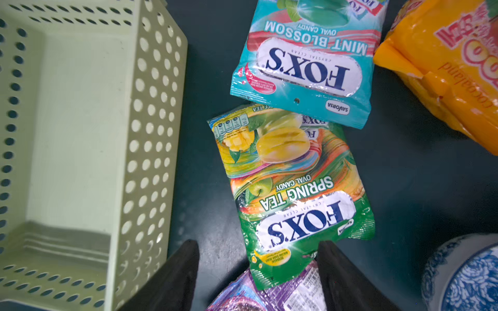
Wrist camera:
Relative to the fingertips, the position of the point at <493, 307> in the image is lower.
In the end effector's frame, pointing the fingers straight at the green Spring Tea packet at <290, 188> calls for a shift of 1 inch to the right and 1 inch down.
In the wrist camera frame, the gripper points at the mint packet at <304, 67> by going up.
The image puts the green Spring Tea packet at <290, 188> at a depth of 7 inches.
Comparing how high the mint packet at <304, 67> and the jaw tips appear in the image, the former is higher.
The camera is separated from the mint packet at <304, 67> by 7 inches.
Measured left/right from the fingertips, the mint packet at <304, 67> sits 2 inches to the right.
